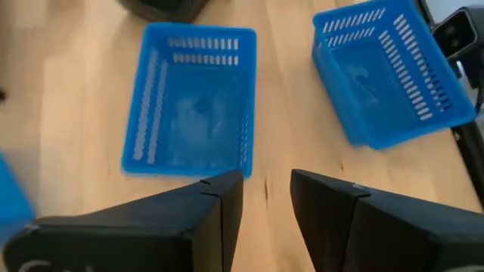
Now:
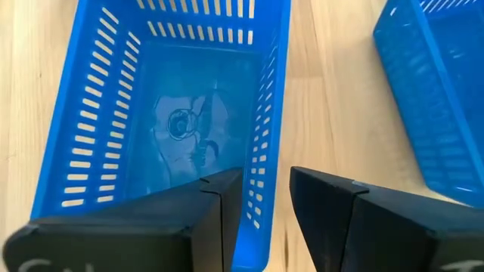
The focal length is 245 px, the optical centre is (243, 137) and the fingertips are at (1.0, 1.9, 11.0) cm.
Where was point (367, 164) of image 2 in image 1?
[315, 137]
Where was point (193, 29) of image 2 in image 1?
[201, 57]
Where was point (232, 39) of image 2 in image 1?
[225, 62]
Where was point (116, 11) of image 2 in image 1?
[158, 49]
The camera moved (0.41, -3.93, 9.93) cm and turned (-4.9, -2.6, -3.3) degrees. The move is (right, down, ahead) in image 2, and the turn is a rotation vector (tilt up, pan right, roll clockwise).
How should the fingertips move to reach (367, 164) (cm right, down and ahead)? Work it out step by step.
Same point in image 1: (315, 137)
Lens distortion: small
Without the rotation = (315, 137) rotated by (4.9, 2.6, 3.3) degrees = (328, 120)
Parallax in y = 120 - 164 = -44 px
Pixels from centre = 120 - 137 = -17 px
Depth = (focal length * move down - pixels from centre * move ahead) / parallax = (245 * (-3.93) - (-17) * 9.93) / (-44) = (-962.85 - (-168.81)) / (-44) = -794.04 / (-44) = 18.0 cm
Right of the camera = (x - centre x) * depth / focal length = (367 - 243) * 18.0 / 245 = 9.1 cm
Down from the camera = (y - centre y) * depth / focal length = (164 - 137) * 18.0 / 245 = 2.0 cm
Offset = (right, down, depth) - fingertips = (9.1, 2.0, 18.0) - (1.0, 1.9, 11.0) = (8.1, 0.1, 7.0) cm
Would the fingertips close on that exact spot? no
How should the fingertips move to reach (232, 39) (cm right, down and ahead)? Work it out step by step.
Same point in image 1: (225, 62)
Lens distortion: small
Without the rotation = (225, 62) rotated by (4.9, 2.6, 3.3) degrees = (241, 38)
Parallax in x = 241 - 232 = 9 px, too small to triangulate
Depth ≈ 17.9 cm
Right of the camera = (x - centre x) * depth / focal length = (232 - 243) * 17.9 / 245 = -0.8 cm
Down from the camera = (y - centre y) * depth / focal length = (39 - 137) * 17.9 / 245 = -7.2 cm
Offset = (right, down, depth) - fingertips = (-0.8, -7.2, 17.9) - (1.0, 1.9, 11.0) = (-1.8, -9.1, 6.9) cm
Would the fingertips close on that exact spot? no
